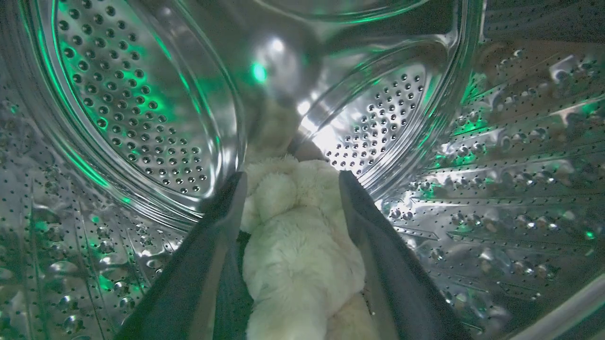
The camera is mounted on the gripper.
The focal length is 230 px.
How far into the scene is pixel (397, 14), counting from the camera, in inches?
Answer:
10.5 inches
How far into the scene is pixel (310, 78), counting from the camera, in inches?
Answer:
11.2 inches
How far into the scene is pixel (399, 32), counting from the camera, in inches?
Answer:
11.1 inches
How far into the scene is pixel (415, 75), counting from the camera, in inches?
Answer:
12.3 inches
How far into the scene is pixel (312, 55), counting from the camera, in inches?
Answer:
10.7 inches
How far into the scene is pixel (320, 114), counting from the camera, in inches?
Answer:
12.4 inches
